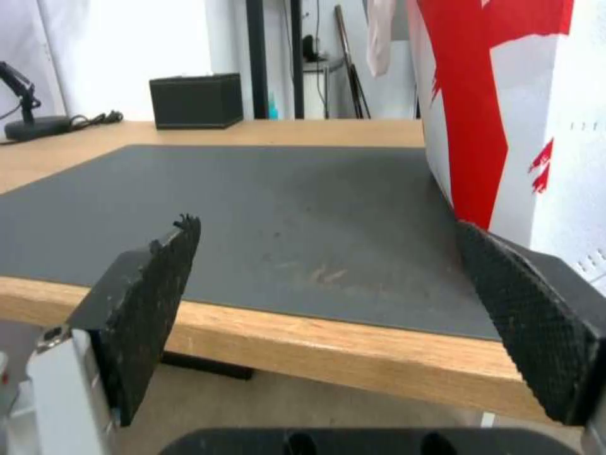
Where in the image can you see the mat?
(315,274)

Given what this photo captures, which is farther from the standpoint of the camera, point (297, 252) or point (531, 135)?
point (297, 252)

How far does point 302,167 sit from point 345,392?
0.87 meters

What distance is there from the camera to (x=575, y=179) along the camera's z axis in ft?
0.60

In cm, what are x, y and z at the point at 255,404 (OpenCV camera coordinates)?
(-18.3, 49.9, 114.1)

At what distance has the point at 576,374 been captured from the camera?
0.07 metres

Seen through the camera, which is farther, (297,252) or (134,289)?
(297,252)

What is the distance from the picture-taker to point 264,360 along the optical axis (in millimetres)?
231

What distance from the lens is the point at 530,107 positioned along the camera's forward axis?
0.597 feet

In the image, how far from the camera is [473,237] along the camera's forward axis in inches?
4.40

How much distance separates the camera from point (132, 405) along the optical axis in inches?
3.04

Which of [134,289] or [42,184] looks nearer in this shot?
[134,289]

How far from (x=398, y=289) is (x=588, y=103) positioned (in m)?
0.14

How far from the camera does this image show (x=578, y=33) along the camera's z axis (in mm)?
164

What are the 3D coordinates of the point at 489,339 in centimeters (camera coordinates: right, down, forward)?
(12.6, 5.8, 20.8)

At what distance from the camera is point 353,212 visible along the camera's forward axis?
35.8 centimetres

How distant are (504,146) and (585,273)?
79 mm

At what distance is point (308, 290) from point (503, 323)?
16.8cm
